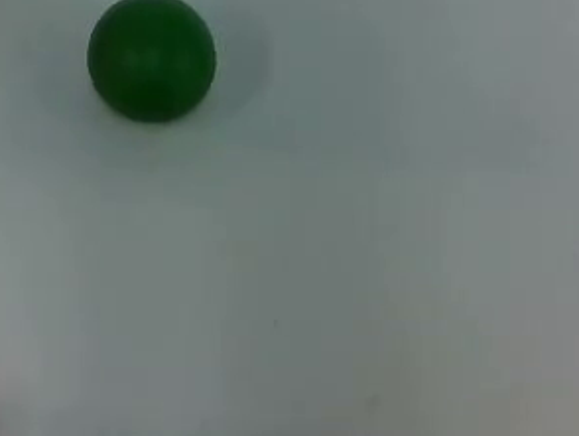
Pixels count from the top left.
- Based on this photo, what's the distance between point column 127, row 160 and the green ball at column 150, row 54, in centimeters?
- About 4.3 centimeters
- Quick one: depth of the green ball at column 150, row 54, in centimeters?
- About 39.3 centimeters
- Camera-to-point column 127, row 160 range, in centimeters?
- About 41.8 centimeters
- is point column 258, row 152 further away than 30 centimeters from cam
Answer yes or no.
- Yes
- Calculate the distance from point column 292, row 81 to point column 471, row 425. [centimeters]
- About 13.5 centimeters
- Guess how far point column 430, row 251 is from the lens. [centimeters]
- About 41.5 centimeters
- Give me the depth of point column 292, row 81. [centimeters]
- About 43.5 centimeters
